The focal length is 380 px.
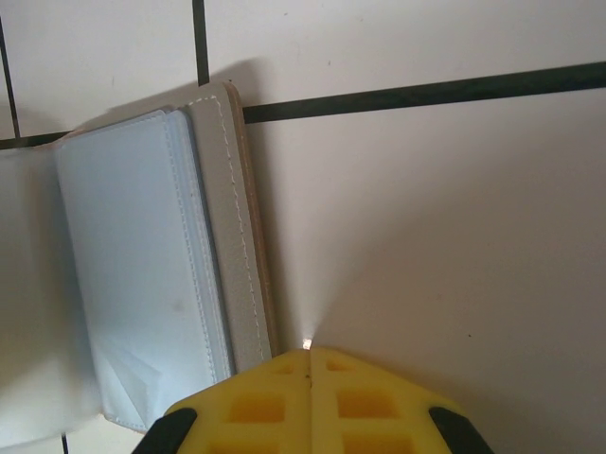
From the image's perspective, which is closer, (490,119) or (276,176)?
(490,119)

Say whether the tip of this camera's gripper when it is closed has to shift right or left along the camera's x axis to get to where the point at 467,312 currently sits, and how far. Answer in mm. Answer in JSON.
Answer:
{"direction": "right", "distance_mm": 30}

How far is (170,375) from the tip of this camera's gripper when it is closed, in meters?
0.043

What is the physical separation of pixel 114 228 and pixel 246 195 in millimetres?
48

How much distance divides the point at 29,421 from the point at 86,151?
0.095 metres

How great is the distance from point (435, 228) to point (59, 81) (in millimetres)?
132

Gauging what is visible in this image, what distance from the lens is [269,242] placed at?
3.65 inches

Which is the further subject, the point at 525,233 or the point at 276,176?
the point at 276,176

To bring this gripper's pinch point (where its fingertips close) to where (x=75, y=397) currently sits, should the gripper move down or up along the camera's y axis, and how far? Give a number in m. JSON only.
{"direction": "down", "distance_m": 0.025}

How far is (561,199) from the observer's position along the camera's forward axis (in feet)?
0.206

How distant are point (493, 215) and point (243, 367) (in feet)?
0.223

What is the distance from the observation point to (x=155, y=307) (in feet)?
0.346

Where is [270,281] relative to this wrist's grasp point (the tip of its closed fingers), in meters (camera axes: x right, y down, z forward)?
(-0.010, -0.022, 0.001)

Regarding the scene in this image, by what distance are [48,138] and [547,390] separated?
0.544 feet

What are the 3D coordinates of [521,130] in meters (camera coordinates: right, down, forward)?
(0.038, -0.017, 0.064)

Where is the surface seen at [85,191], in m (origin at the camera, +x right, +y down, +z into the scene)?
(-0.066, -0.012, 0.113)

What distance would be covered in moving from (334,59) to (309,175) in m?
0.025

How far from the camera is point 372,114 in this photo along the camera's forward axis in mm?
76

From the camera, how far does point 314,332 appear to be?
91 millimetres

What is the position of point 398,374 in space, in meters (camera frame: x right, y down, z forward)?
(0.021, 0.032, 0.083)

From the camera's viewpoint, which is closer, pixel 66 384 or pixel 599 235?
pixel 599 235

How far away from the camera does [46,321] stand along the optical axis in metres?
0.124

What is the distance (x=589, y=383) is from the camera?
2.56 inches

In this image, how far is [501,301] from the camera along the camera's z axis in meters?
0.070

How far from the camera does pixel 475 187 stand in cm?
6.9

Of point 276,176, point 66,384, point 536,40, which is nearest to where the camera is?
point 536,40

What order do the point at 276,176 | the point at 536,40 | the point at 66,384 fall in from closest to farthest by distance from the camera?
the point at 536,40 → the point at 276,176 → the point at 66,384
